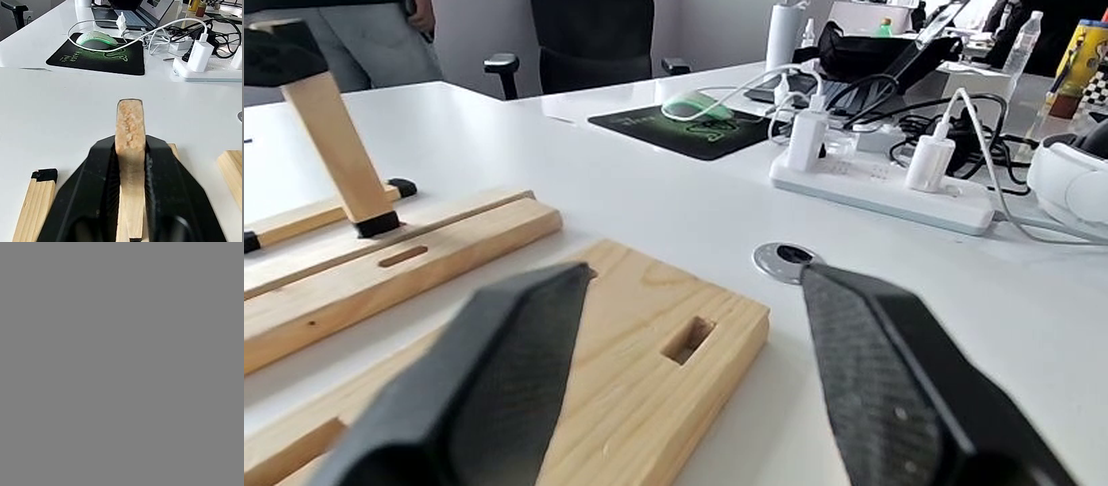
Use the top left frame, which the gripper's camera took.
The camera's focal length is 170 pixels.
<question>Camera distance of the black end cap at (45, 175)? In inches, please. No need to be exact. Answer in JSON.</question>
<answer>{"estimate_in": 8}</answer>
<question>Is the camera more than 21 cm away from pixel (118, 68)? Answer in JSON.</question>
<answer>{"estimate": true}</answer>
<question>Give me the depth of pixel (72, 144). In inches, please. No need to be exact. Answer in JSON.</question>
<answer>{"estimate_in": 10}</answer>
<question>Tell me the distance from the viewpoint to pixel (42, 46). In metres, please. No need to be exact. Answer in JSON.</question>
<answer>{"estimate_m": 0.52}</answer>
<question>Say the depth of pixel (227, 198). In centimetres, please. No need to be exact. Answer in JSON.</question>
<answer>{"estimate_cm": 20}</answer>
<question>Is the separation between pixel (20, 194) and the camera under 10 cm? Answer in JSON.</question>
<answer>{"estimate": false}</answer>
